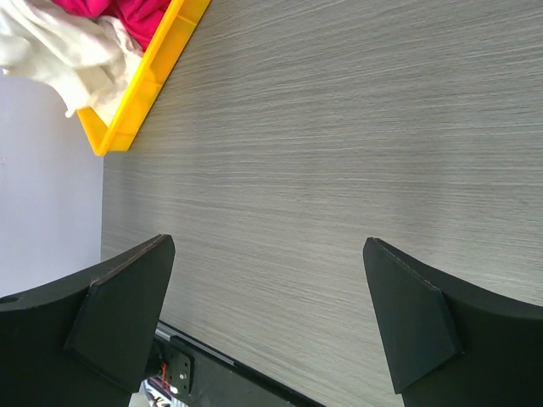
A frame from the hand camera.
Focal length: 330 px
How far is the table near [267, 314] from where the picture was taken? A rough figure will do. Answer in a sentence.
It's 46 cm away.
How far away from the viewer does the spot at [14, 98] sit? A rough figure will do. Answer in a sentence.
The camera is 66 cm from the spot at [14, 98].
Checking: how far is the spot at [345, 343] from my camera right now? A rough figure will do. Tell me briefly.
Maybe 39 cm.
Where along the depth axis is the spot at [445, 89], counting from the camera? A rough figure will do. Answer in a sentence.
It's roughly 32 cm from the lens.
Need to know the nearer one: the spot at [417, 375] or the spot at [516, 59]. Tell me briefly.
Closer: the spot at [417, 375]
